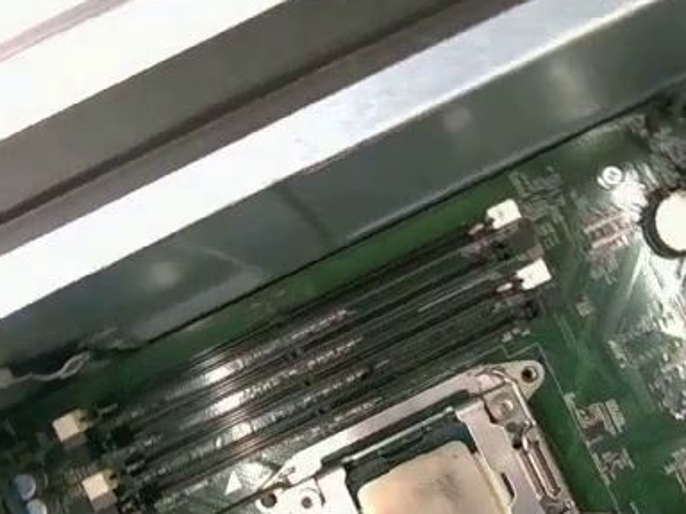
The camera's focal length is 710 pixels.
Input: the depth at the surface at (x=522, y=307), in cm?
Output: Looking through the camera, the surface at (x=522, y=307) is about 22.2 centimetres away.
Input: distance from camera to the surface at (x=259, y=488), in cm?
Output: The camera is separated from the surface at (x=259, y=488) by 22.8 centimetres.
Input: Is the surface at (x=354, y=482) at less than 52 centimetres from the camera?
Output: Yes
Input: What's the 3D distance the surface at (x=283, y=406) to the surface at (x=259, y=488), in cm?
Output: Straight-line distance, the surface at (x=283, y=406) to the surface at (x=259, y=488): 2.8 centimetres.
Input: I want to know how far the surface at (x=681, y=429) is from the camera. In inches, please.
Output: The surface at (x=681, y=429) sits 8.6 inches from the camera.
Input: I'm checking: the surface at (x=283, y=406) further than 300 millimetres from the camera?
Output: No
